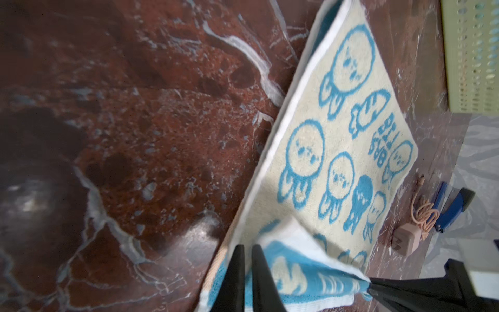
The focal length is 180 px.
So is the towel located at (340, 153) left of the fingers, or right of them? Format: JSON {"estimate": "right"}
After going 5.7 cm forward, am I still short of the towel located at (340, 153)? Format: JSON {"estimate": true}
